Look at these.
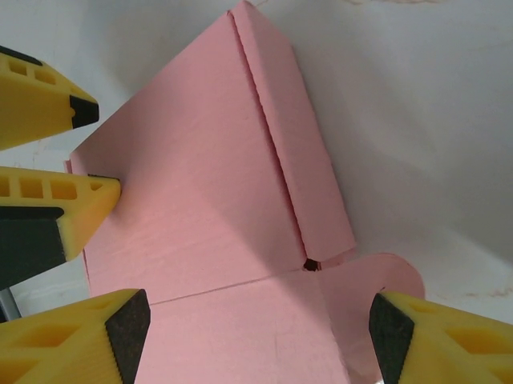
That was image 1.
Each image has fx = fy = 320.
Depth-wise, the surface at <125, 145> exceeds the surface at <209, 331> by 1.1 in.
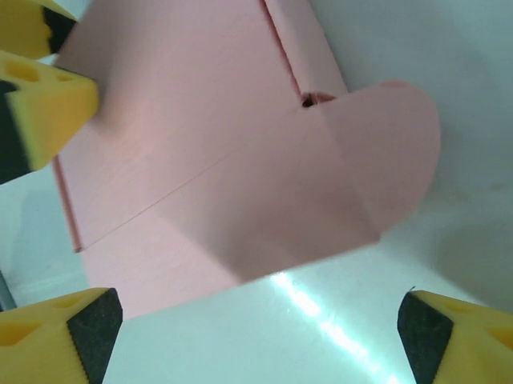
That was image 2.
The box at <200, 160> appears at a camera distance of 4.2 in.
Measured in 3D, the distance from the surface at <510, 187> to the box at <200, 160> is 3.8 in.
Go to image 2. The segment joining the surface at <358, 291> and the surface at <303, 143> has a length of 2.7 in.
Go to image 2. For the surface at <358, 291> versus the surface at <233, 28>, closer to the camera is the surface at <233, 28>.
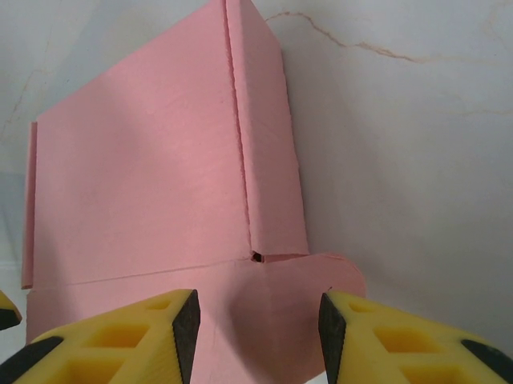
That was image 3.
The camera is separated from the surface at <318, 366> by 3.7 in.
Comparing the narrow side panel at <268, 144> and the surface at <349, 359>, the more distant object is the narrow side panel at <268, 144>.
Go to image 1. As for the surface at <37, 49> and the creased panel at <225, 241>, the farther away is the surface at <37, 49>.
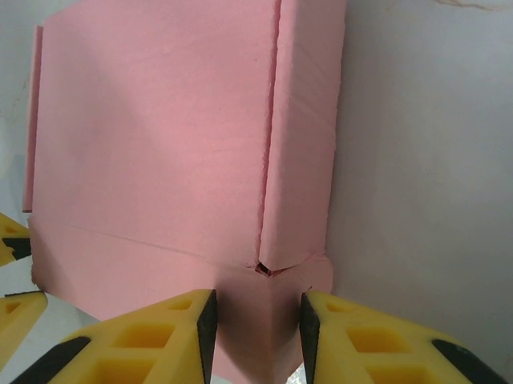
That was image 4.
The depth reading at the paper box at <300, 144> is 3.6 in.
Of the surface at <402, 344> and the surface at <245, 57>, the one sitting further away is the surface at <245, 57>.
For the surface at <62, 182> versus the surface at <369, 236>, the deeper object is the surface at <62, 182>.
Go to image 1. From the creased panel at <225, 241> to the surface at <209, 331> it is 1.6 in.
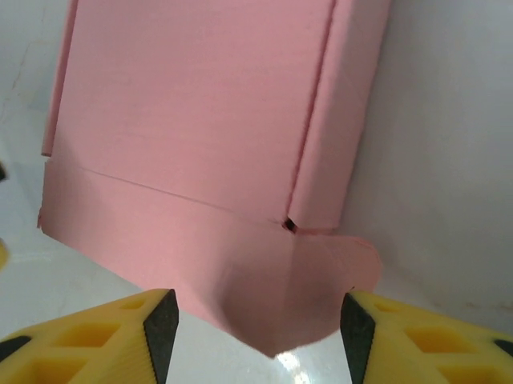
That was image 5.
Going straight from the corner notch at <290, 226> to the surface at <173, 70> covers 2.9 in.
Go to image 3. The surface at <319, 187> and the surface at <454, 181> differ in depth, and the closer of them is the surface at <454, 181>.
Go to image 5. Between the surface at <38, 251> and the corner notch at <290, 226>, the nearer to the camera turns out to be the corner notch at <290, 226>.
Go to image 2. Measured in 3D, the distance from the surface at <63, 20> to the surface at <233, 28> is 4.5 in.
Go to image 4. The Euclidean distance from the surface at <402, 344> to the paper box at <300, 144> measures 2.2 in.
